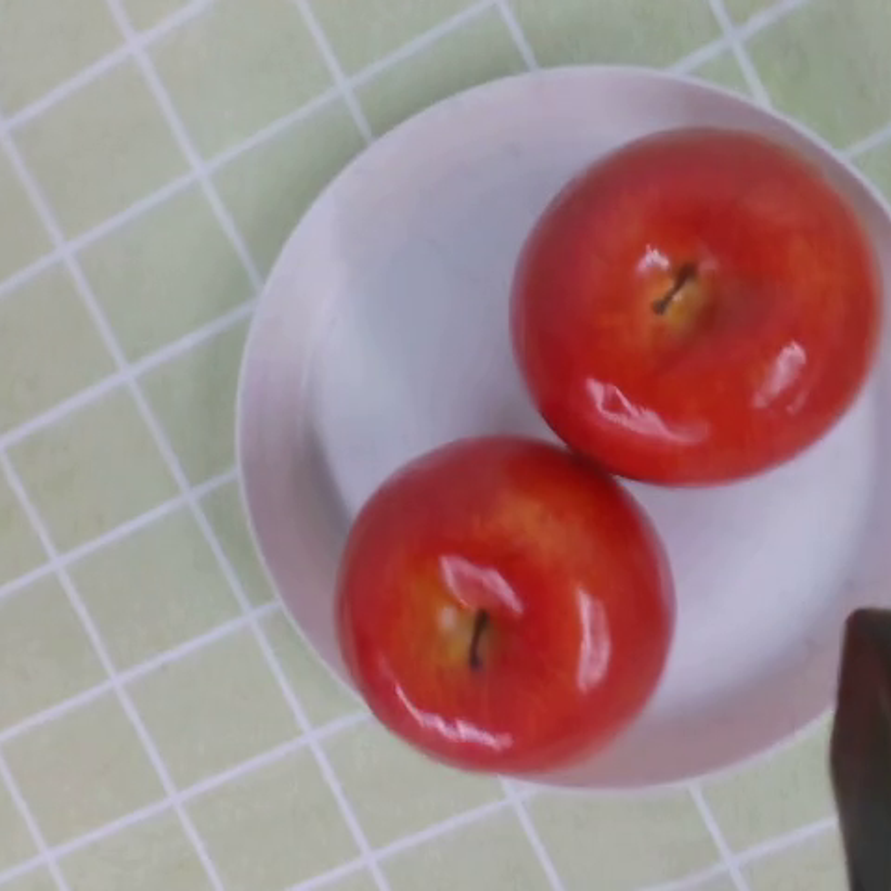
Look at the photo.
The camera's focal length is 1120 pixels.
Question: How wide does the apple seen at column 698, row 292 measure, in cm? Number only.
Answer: 7.8

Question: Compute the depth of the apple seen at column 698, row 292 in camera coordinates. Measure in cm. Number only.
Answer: 22.7

